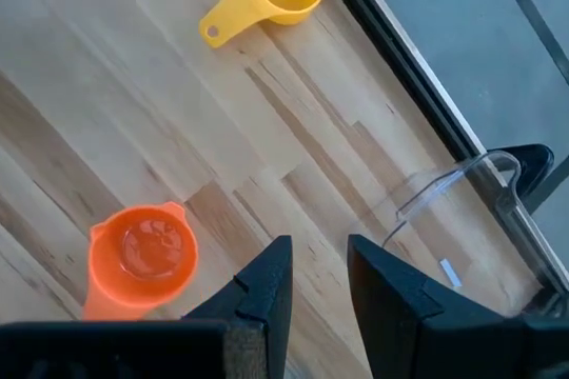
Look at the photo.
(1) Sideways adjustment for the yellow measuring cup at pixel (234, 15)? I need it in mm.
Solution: 64mm to the left
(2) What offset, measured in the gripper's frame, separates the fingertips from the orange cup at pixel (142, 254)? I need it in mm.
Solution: 154mm to the left; 118mm down; 191mm forward
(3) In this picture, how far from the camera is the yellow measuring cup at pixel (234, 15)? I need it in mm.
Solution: approx. 320mm
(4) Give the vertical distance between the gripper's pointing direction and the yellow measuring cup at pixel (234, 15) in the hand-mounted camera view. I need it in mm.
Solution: 98mm up
